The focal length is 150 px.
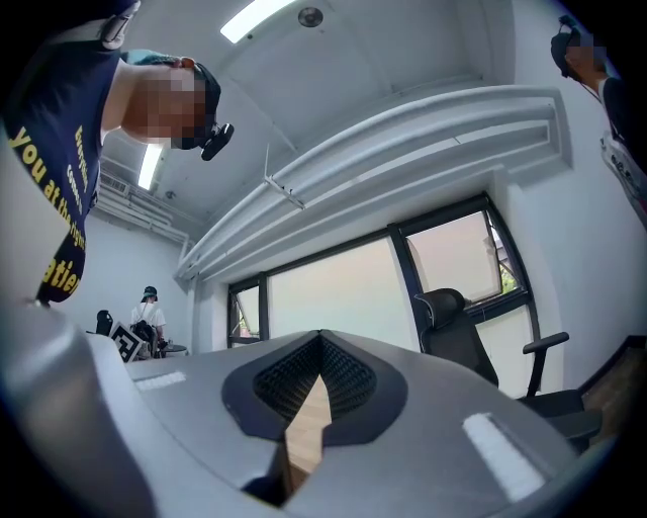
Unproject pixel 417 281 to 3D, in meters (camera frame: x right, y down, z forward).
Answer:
(0.697, 0.185, 1.038)

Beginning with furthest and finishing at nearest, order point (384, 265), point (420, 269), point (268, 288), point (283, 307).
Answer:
point (268, 288)
point (283, 307)
point (384, 265)
point (420, 269)

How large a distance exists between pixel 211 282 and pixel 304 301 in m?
1.83

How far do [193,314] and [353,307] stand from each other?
2.80 meters

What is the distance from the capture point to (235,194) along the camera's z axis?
7.646 feet

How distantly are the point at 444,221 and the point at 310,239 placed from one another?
1.17 metres

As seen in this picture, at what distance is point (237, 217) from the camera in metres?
1.21

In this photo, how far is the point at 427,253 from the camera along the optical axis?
117.6cm

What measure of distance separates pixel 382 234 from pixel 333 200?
1.728 feet

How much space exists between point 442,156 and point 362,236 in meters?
0.94

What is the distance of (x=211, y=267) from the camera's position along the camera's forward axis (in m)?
2.23

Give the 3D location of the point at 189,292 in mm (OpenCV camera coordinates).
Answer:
(-2529, 676, 2301)

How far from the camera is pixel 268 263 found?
1720 millimetres

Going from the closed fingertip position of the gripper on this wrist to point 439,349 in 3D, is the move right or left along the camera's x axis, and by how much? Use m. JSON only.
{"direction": "right", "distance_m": 0.406}

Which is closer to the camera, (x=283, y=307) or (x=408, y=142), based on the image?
(x=408, y=142)

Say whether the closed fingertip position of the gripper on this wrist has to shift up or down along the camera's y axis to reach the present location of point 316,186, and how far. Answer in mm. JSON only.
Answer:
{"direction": "up", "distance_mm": 566}

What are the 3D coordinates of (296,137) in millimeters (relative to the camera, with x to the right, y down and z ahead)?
(-345, -1518, 1635)

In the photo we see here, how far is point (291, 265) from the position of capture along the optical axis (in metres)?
1.77

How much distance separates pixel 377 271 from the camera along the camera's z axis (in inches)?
51.20

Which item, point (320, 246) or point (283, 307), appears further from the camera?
point (283, 307)

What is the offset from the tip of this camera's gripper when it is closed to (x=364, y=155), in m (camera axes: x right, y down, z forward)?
(0.268, -0.711, 0.761)

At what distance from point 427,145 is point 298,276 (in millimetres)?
1681

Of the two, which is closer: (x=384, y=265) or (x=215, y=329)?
(x=384, y=265)

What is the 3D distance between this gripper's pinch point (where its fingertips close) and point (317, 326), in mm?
1471

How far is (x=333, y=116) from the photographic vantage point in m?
1.44

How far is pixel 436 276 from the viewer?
1.10 metres

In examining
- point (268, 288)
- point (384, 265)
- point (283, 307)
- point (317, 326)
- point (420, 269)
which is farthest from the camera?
point (268, 288)
